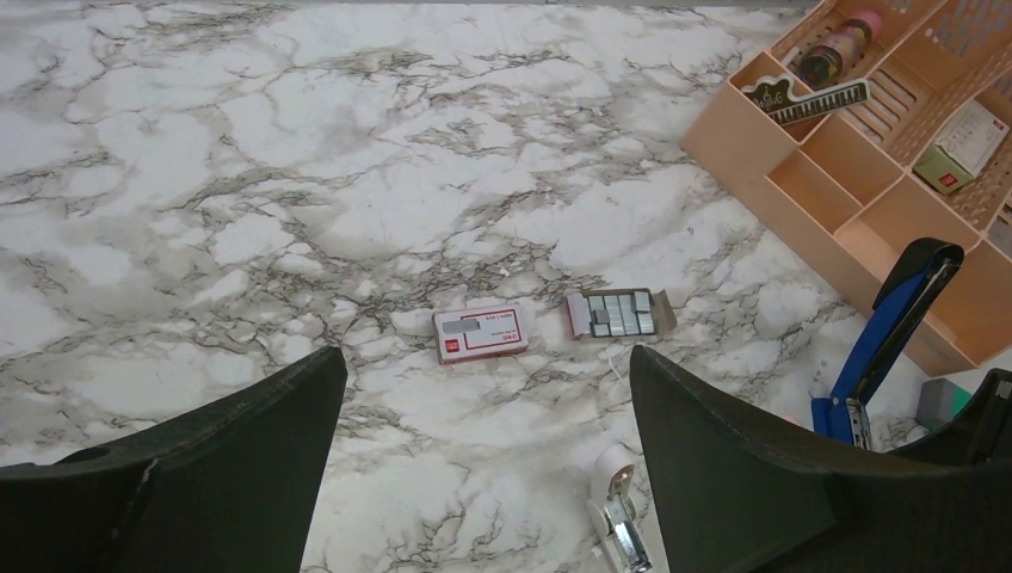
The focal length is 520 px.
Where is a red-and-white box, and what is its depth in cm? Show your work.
Position in the image: (480, 331)
Endpoints: (436, 339), (523, 327)
Size in pixels = sqrt((523 - 436)**2 + (339 - 327)**2) = 88 px
True size ~ 6.7 cm
Distance = focal length * true size / size in pixels = 520 * 6.7 / 88 = 39.6 cm
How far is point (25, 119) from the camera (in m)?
0.40
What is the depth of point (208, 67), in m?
0.45
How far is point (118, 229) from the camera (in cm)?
38.4
